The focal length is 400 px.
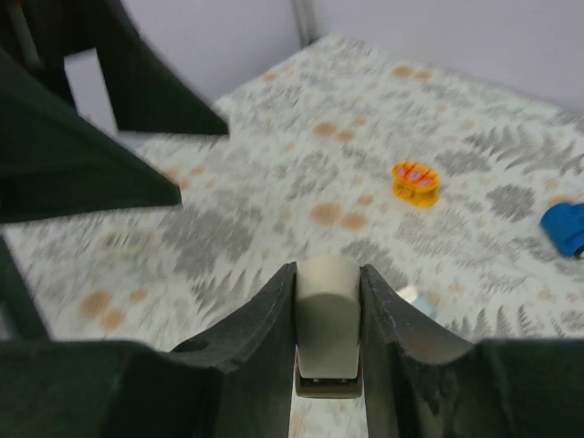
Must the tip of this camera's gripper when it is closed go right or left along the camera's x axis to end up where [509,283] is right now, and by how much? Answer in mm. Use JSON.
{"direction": "right", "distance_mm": 213}

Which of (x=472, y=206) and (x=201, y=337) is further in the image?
(x=472, y=206)

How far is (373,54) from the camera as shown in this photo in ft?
2.50

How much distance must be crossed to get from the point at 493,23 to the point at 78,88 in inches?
25.50

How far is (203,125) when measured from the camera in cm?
26.3

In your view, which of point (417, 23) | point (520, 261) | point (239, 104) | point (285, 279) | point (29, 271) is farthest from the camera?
point (239, 104)

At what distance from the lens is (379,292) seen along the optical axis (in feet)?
0.35

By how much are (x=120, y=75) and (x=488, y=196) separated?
41.6cm

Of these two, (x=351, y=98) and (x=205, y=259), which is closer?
(x=205, y=259)

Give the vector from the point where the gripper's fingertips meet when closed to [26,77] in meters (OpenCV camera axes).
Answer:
(-0.115, -0.074, 0.013)

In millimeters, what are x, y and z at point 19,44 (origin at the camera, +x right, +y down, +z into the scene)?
(-136, -88, 211)

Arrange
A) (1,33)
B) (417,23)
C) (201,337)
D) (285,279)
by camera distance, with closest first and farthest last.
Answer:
(201,337) → (285,279) → (1,33) → (417,23)

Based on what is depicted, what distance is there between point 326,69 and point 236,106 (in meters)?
0.19

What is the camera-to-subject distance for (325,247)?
0.48 m

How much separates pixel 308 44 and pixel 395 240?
60.5cm

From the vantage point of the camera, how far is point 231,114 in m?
0.72

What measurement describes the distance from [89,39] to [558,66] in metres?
0.57

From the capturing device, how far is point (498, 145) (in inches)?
20.64

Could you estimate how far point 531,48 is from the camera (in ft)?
1.75

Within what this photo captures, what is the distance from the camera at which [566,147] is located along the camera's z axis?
494 millimetres

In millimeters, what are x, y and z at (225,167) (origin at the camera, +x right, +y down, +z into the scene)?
(-100, -79, 624)

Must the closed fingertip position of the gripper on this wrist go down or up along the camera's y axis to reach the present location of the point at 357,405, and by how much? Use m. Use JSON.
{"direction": "down", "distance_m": 0.149}

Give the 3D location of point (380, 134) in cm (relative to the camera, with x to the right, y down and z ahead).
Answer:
(13.6, -12.9, 59.6)

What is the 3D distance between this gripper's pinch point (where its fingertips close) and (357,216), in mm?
356

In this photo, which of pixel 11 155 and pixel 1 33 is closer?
pixel 11 155

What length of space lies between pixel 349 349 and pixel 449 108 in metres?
0.57

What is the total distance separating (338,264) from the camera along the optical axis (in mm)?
124
